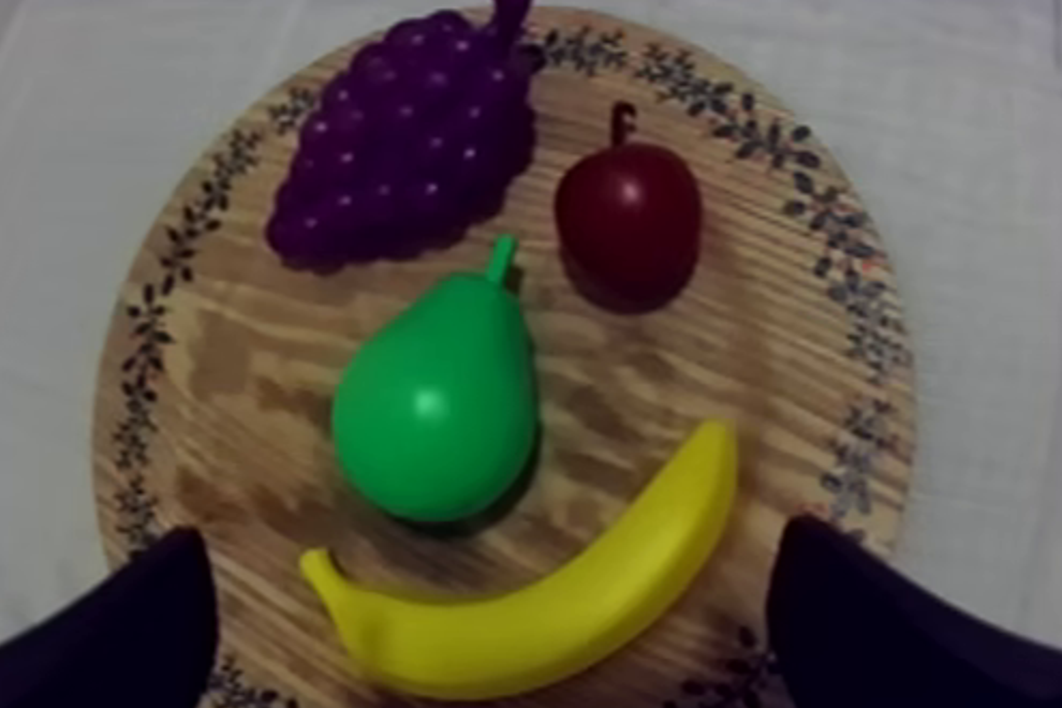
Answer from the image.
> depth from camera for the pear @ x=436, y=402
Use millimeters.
It's about 248 mm away.
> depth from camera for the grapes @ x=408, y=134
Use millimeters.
It's about 283 mm away.
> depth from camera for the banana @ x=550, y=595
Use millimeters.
It's about 249 mm away.
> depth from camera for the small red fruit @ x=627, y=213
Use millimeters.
It's about 259 mm away.
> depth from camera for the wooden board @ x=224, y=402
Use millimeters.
It's about 334 mm away.
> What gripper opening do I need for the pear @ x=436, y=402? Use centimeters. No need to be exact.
6 cm wide.
